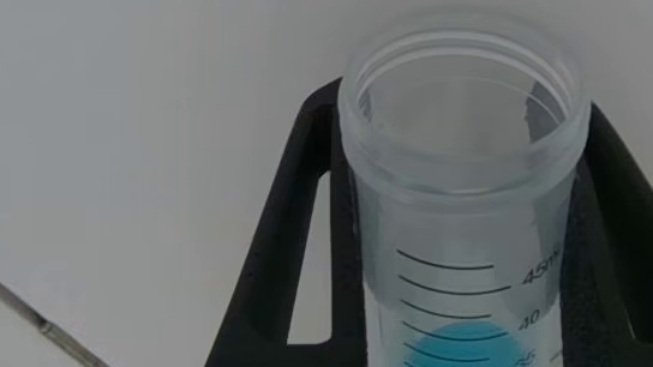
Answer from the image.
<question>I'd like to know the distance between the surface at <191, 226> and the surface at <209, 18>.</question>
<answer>approx. 2.5in</answer>
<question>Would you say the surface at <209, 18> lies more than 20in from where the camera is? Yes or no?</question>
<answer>no</answer>
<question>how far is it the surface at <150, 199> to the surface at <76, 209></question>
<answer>approx. 0.8in</answer>
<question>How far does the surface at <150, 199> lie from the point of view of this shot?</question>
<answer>approx. 8.9in</answer>
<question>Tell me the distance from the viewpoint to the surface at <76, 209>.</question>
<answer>approx. 8.6in</answer>
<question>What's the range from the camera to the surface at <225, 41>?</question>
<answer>approx. 8.4in</answer>
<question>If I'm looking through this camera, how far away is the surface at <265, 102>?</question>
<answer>approx. 9.0in</answer>
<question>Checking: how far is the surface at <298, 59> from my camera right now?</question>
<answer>approx. 8.9in</answer>
